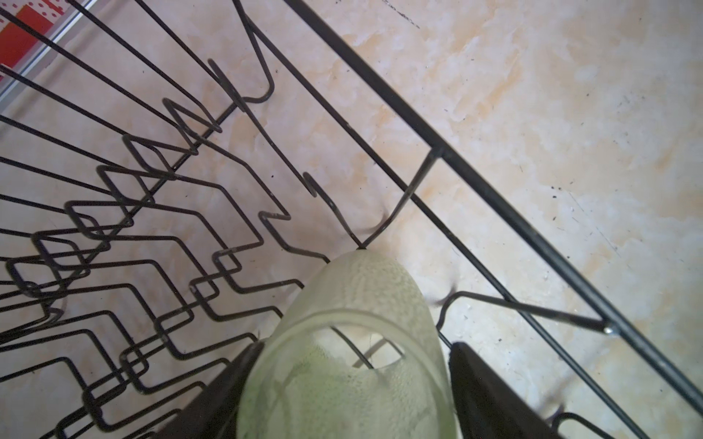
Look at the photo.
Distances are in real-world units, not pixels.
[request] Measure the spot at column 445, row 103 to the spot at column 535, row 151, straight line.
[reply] about 8.0 cm
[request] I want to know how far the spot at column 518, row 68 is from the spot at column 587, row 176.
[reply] about 9.7 cm
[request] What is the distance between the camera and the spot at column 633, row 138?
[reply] about 19.1 cm
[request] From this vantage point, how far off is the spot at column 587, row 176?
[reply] about 19.3 cm
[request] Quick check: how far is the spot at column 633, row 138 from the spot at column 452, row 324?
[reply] about 19.6 cm
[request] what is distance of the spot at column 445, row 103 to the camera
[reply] about 20.8 cm
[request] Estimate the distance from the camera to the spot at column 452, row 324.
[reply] about 19.4 cm
